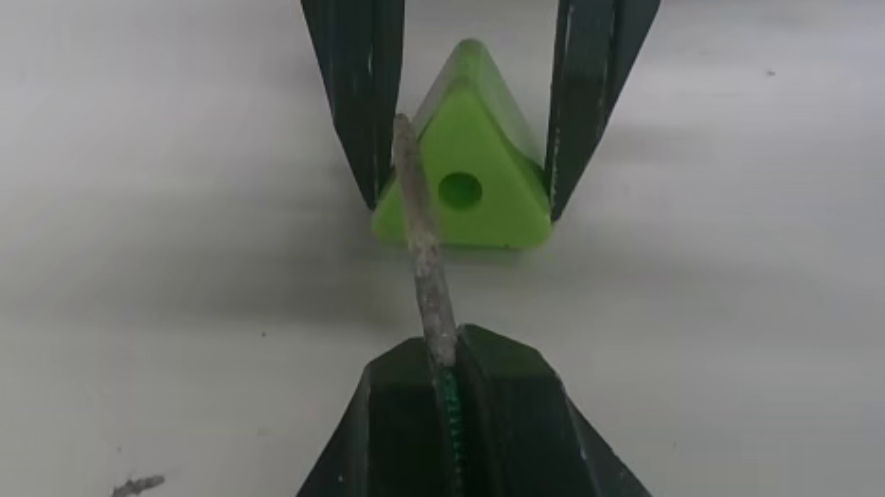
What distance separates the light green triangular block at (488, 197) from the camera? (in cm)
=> Somewhere near 12.9 centimeters.
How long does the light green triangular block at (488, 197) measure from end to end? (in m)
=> Roughly 0.037 meters.
